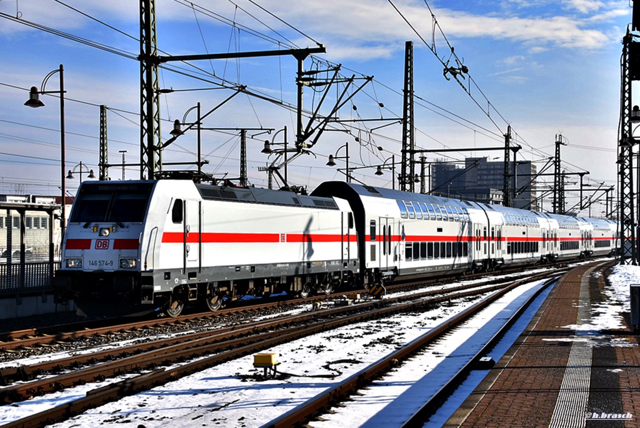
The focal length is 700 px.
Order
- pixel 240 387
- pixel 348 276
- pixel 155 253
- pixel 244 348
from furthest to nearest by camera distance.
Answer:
pixel 348 276 > pixel 155 253 > pixel 244 348 > pixel 240 387

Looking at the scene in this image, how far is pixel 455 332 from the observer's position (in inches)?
666

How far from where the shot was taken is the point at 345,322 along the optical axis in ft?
59.2

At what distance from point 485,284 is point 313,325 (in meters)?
18.3

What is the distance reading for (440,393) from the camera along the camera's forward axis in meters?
9.55

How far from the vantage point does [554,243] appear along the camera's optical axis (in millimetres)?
59531

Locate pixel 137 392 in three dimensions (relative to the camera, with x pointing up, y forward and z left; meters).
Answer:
(-2.61, 10.17, 2.67)

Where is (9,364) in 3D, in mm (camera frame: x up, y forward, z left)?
(-2716, 12586, 5618)

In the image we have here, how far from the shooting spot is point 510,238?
46.8 meters

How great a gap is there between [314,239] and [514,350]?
1203 cm

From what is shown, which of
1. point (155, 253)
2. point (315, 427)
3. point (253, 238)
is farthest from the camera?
point (253, 238)

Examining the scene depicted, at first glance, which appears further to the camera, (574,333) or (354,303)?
(354,303)

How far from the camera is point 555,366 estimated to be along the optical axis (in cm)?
1166

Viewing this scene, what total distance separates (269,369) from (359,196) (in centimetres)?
1678

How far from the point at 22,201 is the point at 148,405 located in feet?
47.4

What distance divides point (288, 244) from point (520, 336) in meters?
9.71

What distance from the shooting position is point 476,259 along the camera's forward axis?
4022 centimetres

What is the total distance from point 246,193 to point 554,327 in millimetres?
9529

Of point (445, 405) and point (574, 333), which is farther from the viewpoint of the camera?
point (574, 333)

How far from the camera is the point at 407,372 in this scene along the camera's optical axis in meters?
11.9

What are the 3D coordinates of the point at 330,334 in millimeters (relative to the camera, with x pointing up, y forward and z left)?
(-2807, 16250, -255)

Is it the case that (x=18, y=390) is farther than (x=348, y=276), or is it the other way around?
(x=348, y=276)

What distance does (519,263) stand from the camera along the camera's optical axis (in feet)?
163
